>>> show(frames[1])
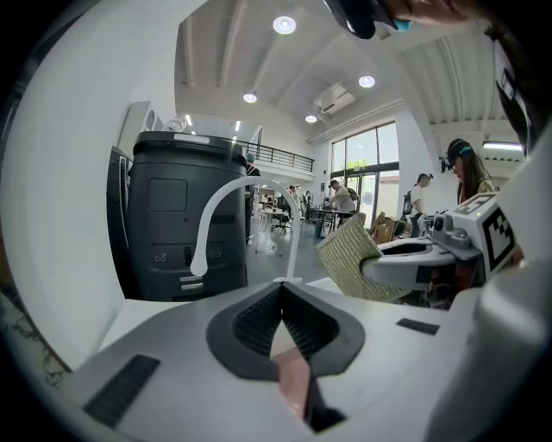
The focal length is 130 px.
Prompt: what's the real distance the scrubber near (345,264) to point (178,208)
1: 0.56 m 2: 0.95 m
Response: 1

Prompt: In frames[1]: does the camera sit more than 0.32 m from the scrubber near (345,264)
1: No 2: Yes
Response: 1

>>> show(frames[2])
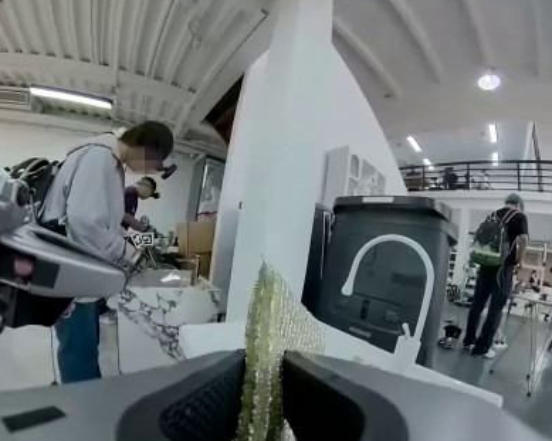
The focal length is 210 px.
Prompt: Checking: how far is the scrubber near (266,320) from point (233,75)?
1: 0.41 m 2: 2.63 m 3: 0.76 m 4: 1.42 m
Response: 2

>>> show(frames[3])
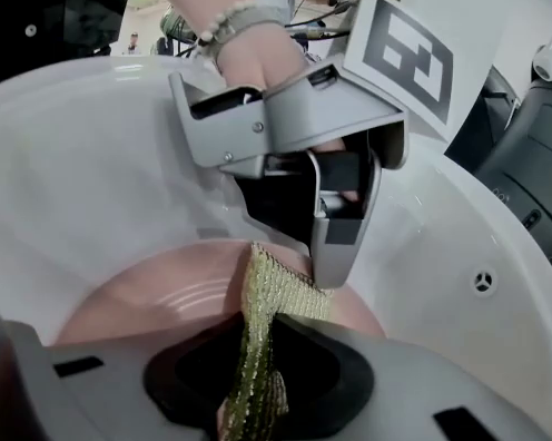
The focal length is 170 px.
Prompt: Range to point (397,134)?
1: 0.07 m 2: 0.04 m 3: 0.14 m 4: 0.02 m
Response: 1

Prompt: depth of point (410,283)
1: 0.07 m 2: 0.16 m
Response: 2

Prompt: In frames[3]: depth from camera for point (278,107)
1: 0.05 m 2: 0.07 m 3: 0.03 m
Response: 2

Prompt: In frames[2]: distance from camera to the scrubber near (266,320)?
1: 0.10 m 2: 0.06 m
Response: 1

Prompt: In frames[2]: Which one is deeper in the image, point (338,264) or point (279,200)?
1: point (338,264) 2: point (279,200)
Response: 1

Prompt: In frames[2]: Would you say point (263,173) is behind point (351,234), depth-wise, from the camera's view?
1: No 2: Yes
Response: 1

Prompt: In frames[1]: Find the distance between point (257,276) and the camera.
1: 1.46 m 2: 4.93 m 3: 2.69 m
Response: 1

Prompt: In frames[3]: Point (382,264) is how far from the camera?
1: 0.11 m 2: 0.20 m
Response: 2

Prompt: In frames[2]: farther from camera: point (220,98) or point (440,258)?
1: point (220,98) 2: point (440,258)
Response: 1

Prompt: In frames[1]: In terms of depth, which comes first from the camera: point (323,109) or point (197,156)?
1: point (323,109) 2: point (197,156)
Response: 2

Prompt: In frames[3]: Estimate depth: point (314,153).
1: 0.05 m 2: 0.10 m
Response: 2

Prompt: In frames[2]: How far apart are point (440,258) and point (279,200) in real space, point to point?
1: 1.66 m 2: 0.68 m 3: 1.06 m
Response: 2

